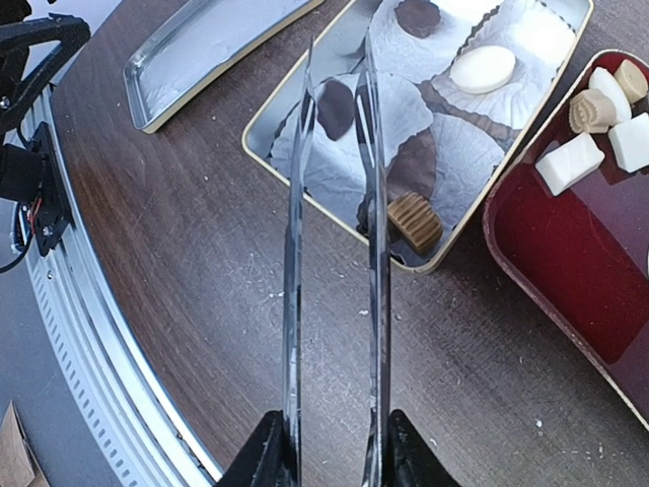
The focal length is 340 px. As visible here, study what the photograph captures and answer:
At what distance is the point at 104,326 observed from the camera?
0.250 m

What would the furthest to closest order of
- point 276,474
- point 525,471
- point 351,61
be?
point 351,61
point 525,471
point 276,474

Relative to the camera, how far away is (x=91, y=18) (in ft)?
1.092

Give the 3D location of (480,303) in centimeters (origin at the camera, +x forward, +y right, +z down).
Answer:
(16.8, 7.9, 3.3)

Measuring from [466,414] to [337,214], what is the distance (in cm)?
13.0

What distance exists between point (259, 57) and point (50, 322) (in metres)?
0.340

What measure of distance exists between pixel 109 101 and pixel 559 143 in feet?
1.314

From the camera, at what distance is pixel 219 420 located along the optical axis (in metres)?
0.205

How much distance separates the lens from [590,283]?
147 millimetres

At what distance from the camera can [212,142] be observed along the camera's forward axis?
0.237 metres

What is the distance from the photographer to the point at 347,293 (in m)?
0.191

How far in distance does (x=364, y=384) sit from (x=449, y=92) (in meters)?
0.170

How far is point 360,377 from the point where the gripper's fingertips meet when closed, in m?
0.094

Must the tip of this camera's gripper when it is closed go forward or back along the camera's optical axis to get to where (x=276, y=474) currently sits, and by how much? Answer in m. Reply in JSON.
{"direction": "back", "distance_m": 0.024}

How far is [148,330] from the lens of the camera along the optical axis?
0.233 meters

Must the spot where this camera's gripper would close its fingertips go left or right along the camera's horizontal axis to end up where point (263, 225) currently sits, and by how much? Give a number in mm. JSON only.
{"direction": "left", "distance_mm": 43}

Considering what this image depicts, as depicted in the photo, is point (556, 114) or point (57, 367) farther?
point (57, 367)

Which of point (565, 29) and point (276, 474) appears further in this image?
point (565, 29)

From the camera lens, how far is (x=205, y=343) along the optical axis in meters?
0.216

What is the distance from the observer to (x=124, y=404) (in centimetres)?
23.3

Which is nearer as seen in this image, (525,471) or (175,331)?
(525,471)

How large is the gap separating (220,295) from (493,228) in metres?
0.169

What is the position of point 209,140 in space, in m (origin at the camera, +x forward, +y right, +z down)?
(0.238, -0.089, -0.075)

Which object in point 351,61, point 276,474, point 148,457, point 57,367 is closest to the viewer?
point 276,474

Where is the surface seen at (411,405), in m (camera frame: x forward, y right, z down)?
(0.171, 0.045, 0.090)

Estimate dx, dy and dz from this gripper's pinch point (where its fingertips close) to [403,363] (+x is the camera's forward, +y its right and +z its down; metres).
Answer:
(0.084, 0.038, 0.012)

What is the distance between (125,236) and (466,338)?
265 millimetres
